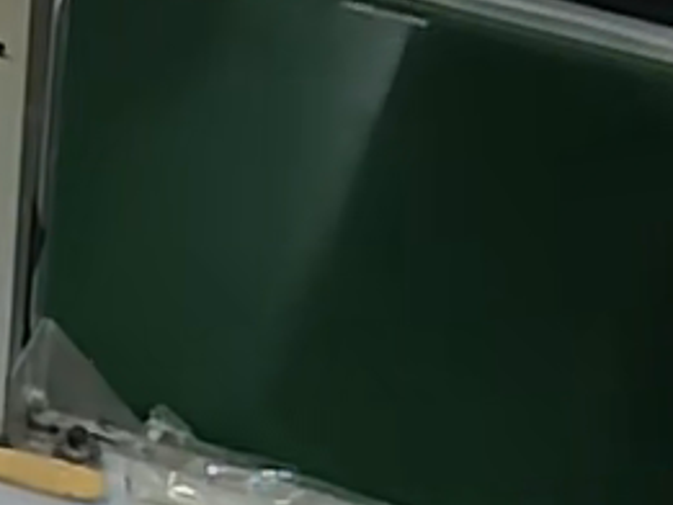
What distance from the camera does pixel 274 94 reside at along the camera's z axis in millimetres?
860

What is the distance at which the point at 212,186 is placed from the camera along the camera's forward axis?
0.805 metres

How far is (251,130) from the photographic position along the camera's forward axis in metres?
0.842

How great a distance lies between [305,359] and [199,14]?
264 millimetres

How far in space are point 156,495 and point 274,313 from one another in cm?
20.0

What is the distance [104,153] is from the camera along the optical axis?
2.629 ft

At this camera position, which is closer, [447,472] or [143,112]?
[447,472]

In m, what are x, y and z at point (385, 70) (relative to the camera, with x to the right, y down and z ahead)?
(0.027, -0.104, 0.872)

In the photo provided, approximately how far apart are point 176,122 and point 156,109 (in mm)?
15

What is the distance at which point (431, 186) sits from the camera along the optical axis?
0.770m

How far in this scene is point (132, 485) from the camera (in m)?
0.550

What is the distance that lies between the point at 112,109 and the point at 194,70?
0.061 meters

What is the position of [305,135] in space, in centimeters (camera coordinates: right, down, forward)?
(-1.8, -6.6, 84.3)

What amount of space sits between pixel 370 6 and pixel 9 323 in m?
0.446

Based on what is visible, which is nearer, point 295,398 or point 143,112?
point 295,398

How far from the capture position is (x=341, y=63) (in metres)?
0.877

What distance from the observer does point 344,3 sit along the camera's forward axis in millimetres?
906

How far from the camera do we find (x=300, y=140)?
2.758ft

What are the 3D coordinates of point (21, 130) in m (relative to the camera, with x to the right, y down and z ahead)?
(-0.100, -0.039, 0.470)

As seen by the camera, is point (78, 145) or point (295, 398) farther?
point (78, 145)

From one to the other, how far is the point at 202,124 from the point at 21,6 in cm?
39.7
